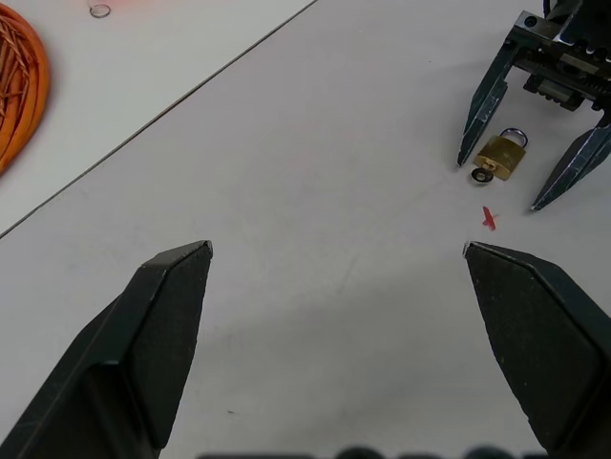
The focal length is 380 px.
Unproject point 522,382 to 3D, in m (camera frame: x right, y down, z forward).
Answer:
(0.045, 0.031, 0.076)

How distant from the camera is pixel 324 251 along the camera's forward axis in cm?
21.1

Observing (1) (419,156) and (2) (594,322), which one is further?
(1) (419,156)

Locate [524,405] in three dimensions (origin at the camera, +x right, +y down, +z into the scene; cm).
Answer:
(4.4, 3.5, 7.5)

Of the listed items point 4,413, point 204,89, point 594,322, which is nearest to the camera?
point 594,322

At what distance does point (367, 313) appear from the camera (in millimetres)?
193

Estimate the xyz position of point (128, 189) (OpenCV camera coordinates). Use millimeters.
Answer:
(-110, -26, 232)

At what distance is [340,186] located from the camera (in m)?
0.233

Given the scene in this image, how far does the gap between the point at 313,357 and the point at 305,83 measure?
19.9cm

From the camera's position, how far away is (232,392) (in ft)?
0.569

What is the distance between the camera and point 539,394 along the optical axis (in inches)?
2.81

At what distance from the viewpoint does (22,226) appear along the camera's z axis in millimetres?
219

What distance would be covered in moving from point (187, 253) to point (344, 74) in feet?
0.797

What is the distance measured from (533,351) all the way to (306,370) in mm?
122

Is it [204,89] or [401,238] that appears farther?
[204,89]

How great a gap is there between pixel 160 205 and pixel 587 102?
0.302m

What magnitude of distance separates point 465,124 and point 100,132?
251 millimetres

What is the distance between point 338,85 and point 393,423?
0.226m

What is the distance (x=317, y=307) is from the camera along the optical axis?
0.195 meters

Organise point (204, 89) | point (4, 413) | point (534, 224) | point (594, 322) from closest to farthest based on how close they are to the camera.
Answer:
point (594, 322) < point (4, 413) < point (534, 224) < point (204, 89)

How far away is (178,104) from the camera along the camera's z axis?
0.270 meters

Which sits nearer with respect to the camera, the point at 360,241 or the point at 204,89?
the point at 360,241

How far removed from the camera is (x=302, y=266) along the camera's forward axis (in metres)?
0.206
